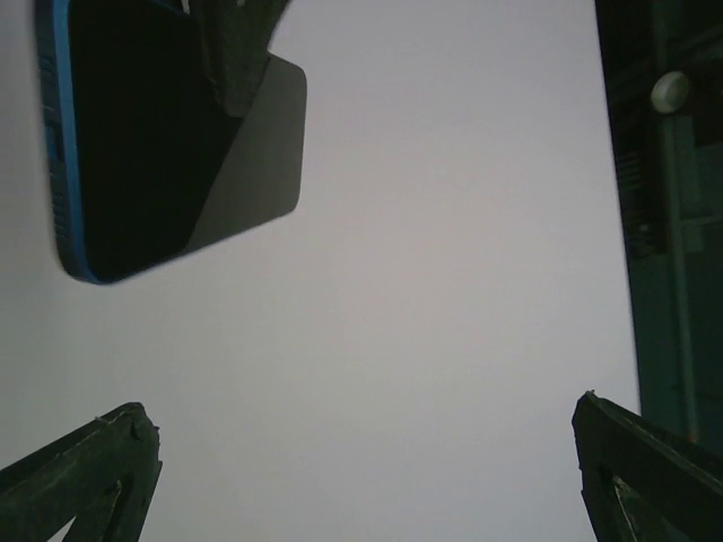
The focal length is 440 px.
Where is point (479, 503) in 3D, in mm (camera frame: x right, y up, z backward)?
(151, -300, -571)

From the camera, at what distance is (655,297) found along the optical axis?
7.340 ft

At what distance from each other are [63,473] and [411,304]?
0.478 metres

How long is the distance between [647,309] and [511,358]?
7.007ft

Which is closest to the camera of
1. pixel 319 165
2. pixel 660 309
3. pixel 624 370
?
pixel 319 165

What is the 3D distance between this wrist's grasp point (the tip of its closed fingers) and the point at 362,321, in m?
0.417

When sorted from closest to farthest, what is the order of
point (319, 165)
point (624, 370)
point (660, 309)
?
point (319, 165)
point (624, 370)
point (660, 309)

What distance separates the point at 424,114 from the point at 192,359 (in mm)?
382

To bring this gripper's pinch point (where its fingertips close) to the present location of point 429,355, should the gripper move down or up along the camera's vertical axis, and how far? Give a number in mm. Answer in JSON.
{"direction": "down", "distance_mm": 68}

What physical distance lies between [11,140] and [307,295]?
31.4 cm

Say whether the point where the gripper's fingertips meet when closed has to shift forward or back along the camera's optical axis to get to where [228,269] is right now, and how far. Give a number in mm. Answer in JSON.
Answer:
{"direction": "forward", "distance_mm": 369}

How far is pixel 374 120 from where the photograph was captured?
1.677 ft

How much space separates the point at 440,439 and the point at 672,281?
2.128 meters

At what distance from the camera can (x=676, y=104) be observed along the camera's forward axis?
1.827 metres

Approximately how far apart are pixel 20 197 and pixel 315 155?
28.5 cm

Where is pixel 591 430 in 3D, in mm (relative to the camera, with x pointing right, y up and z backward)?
(45, -31, -87)

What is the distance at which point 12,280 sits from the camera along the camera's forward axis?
0.408m

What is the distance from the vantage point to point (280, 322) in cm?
48.2

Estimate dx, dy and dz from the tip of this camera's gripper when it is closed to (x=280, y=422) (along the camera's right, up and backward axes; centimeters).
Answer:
(-9.1, -13.3, -39.0)

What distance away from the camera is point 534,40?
22.21 inches

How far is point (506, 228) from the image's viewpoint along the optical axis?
0.568 metres

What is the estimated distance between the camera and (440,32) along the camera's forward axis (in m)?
0.524

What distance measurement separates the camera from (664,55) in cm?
193.5

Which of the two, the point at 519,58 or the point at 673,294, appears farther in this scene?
the point at 673,294

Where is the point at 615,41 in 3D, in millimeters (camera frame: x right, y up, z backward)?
(1239, 1140, -2151)

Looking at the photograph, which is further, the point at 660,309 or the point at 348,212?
the point at 660,309
